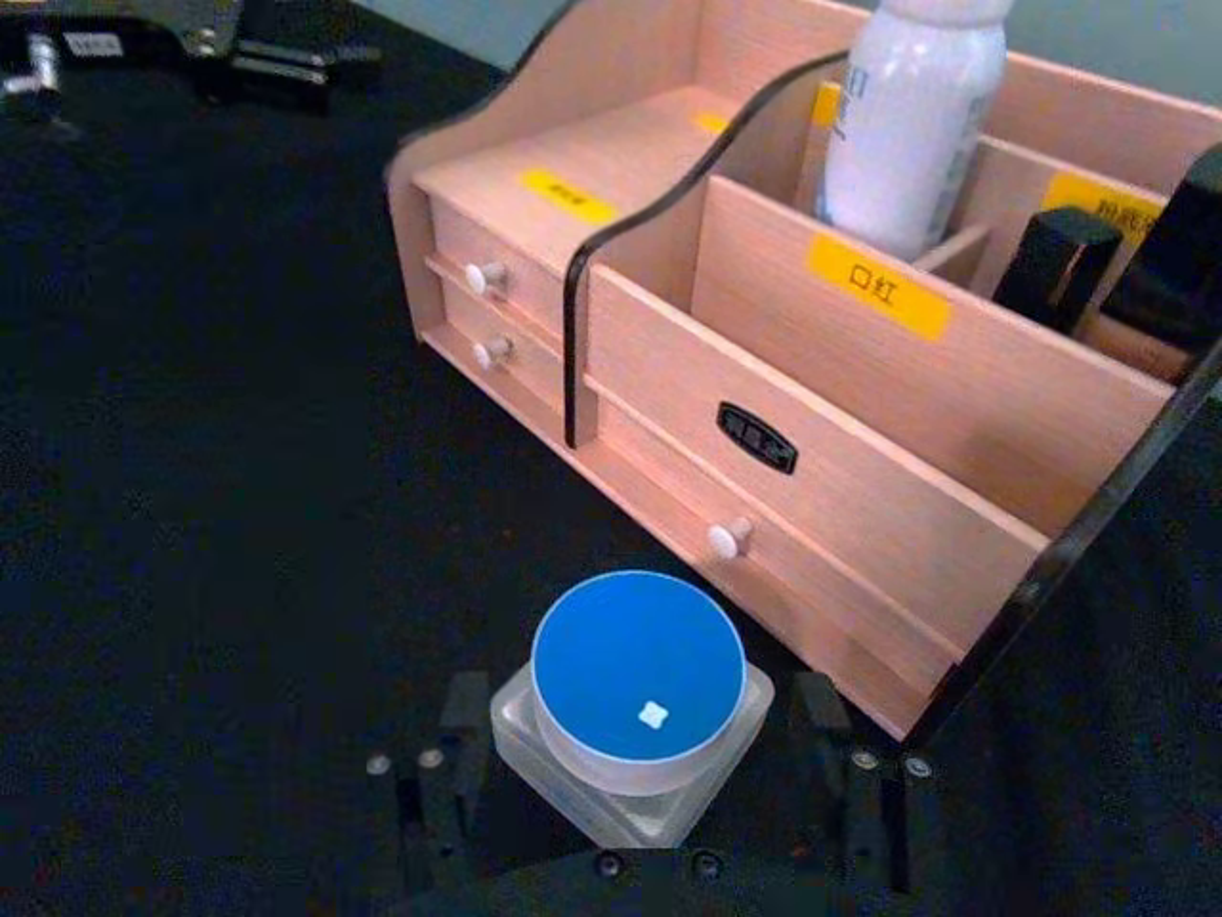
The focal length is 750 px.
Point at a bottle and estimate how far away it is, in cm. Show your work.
Position in the image: (927, 62)
Edges: (845, 87), (977, 137)
Span in pixels = sqrt((977 - 845)^2 + (137 - 87)^2) = 141 px
True span ≈ 4.2 cm
Depth = focal length * true span / span in pixels = 750 * 4.2 / 141 = 22.3 cm
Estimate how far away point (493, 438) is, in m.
0.322
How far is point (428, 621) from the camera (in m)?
0.259
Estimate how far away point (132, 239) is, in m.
0.427
